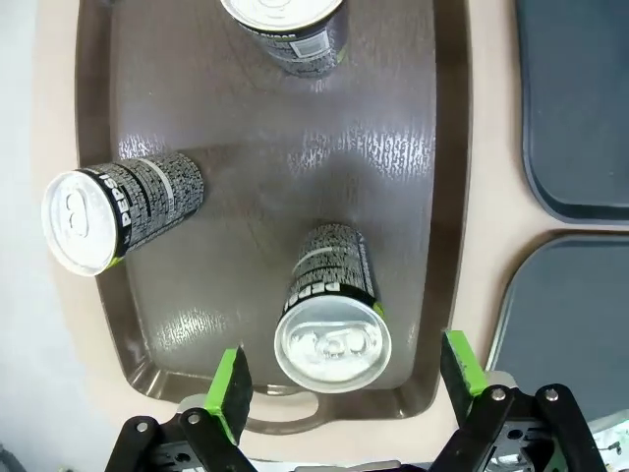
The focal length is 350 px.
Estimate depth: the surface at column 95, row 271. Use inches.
6 inches
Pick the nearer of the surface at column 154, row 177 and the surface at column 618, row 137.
the surface at column 154, row 177
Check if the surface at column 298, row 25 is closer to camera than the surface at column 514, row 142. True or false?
true
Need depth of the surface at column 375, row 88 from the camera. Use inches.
9 inches
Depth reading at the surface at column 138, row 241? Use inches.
7 inches
